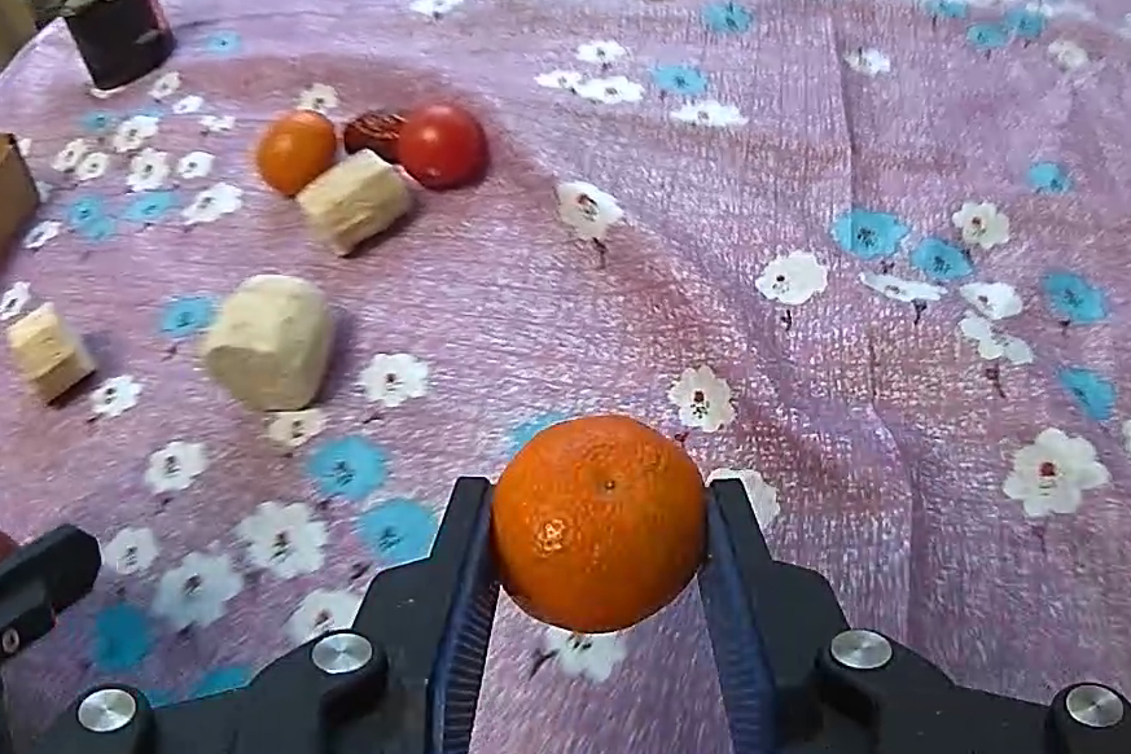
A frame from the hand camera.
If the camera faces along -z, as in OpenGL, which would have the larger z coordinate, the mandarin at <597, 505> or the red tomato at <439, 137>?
the mandarin
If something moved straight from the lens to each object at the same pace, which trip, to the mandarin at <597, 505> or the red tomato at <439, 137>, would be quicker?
the mandarin
